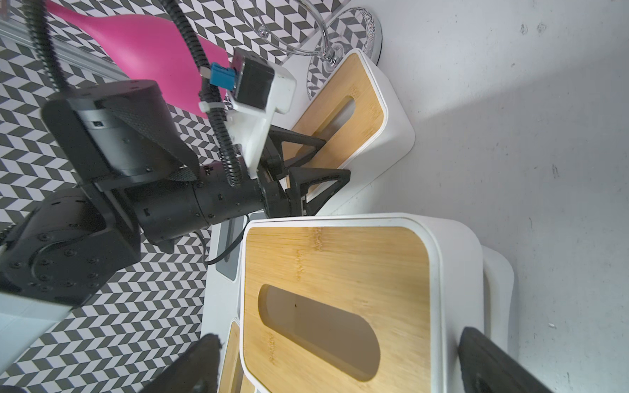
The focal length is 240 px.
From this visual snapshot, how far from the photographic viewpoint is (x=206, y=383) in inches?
3.40

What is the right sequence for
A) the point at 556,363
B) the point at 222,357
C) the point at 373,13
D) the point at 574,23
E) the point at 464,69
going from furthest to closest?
the point at 222,357 > the point at 373,13 > the point at 464,69 > the point at 574,23 > the point at 556,363

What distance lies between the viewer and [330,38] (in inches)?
15.43

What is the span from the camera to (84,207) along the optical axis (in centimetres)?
17.7

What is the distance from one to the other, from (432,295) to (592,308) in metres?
0.163

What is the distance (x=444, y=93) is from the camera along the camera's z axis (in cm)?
26.0

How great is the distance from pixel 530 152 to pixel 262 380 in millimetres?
277

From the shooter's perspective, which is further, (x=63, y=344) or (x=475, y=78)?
(x=63, y=344)

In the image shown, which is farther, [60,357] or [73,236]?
[60,357]

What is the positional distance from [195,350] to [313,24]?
1.797ft

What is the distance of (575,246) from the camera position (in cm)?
16.7

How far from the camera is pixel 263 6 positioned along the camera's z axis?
46.2cm

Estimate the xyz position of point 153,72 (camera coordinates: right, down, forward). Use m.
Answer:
(-0.175, -0.125, 0.268)

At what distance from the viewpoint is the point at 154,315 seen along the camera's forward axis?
0.660 meters

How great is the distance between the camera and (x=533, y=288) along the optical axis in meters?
0.178

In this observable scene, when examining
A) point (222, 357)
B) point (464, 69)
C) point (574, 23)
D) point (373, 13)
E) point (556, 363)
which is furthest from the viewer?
point (222, 357)

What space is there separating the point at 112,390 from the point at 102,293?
22.9 centimetres

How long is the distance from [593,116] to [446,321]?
206 millimetres

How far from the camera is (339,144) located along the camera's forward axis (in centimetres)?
27.4

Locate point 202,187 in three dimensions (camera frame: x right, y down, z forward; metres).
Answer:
(-0.098, -0.007, 0.210)

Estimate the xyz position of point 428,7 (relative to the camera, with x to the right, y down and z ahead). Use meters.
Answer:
(0.138, -0.214, 0.297)

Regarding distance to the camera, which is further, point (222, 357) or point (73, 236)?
point (222, 357)

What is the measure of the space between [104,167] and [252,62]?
0.403 ft
